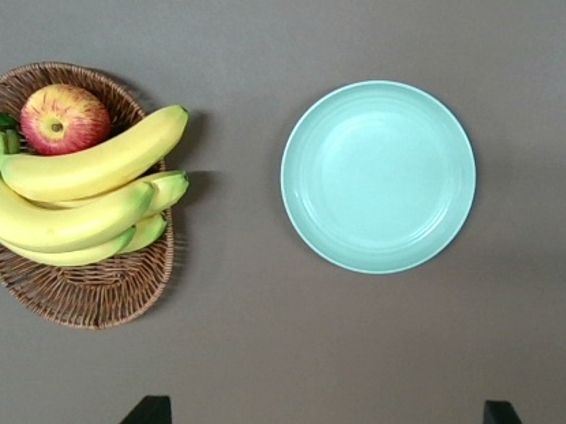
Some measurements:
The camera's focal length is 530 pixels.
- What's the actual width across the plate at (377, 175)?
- Approximately 20.2cm.
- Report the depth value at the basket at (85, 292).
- Approximately 59.0cm.
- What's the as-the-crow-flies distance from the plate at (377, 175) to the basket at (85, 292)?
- Approximately 35.2cm.
